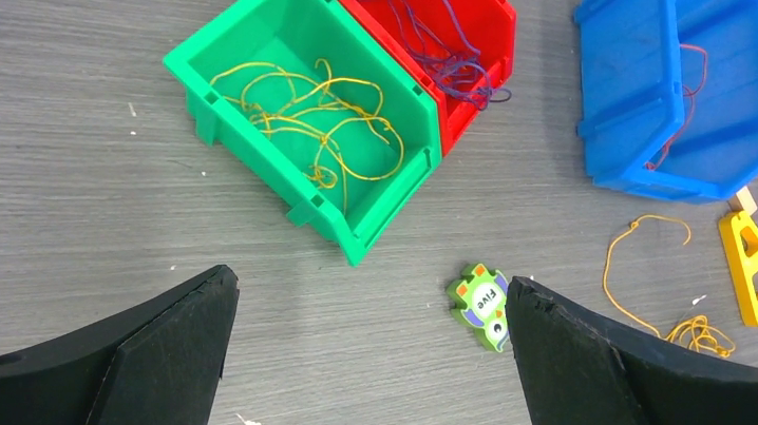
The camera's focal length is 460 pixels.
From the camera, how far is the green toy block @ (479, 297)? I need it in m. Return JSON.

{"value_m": 0.390}

